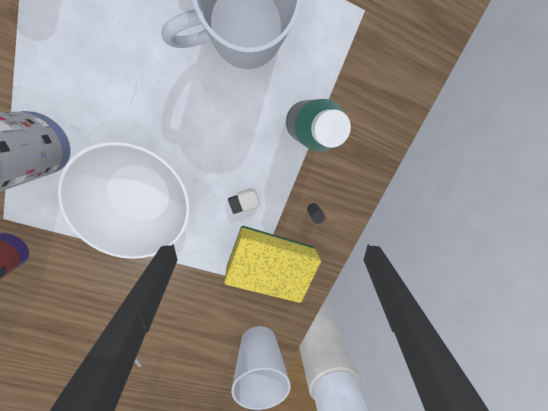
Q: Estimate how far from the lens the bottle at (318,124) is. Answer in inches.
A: 8.6 inches
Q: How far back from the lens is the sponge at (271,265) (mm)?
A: 343 millimetres
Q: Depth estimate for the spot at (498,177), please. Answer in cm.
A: 49.8 centimetres
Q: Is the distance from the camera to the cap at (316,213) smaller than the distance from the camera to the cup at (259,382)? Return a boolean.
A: true
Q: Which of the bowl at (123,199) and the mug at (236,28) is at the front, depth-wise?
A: the mug
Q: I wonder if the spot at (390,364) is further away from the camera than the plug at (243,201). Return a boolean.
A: true
